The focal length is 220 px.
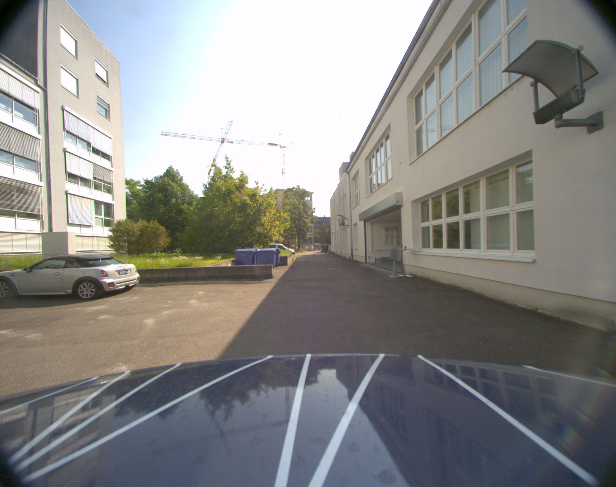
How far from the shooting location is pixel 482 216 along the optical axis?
5.68 metres

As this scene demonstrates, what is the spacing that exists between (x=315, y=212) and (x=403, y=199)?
40.8 metres

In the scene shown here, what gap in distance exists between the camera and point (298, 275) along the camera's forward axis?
38.3 feet

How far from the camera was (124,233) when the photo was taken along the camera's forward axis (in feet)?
54.0

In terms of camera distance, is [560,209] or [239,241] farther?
[239,241]

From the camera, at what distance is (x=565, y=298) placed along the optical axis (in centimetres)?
361

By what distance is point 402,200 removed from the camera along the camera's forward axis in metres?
9.55

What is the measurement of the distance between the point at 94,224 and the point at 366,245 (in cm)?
2222

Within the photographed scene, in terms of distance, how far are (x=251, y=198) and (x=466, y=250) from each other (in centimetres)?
1517

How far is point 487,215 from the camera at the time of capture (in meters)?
5.56

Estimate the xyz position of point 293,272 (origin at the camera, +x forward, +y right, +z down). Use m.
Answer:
(13.16, -0.93, 1.61)

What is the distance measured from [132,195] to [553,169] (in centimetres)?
5145

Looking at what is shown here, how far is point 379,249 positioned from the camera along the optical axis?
16057mm

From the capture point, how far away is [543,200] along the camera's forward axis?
12.8 ft

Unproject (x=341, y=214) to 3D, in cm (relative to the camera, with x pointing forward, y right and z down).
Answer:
(2558, 381, -372)

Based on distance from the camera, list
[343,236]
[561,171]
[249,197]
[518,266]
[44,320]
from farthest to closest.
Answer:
[343,236] → [249,197] → [44,320] → [518,266] → [561,171]

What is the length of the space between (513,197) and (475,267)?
5.98ft

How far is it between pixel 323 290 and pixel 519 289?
4869 millimetres

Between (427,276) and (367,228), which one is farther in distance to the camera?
(367,228)

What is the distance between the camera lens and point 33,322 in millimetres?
5206

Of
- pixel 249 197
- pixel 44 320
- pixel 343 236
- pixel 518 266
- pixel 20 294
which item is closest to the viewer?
pixel 518 266

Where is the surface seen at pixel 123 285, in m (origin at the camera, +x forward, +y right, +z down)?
(7.32, -6.27, 1.34)

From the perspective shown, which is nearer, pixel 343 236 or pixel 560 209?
pixel 560 209
